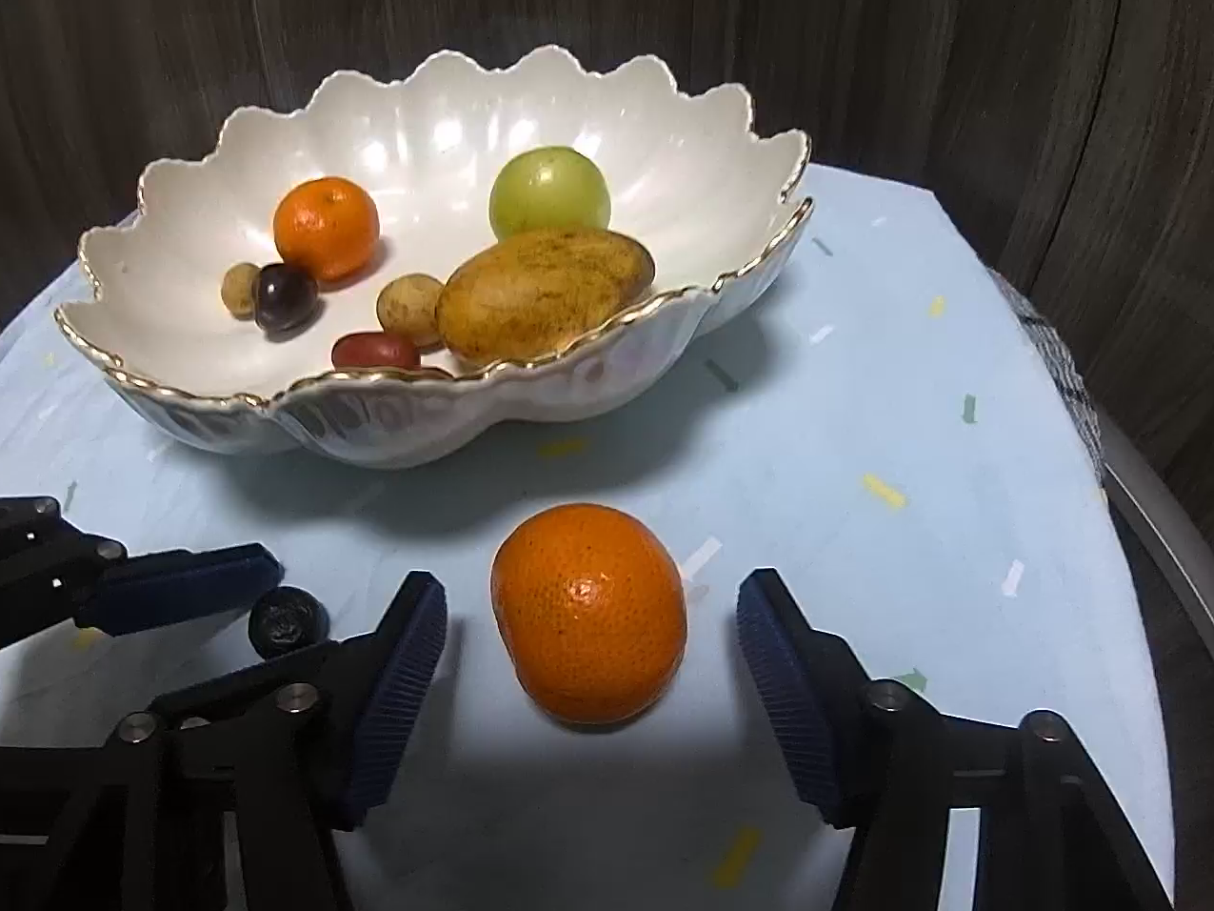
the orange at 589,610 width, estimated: 4 centimeters
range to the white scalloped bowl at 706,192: 23 centimeters
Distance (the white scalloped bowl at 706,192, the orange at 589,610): 19 centimeters
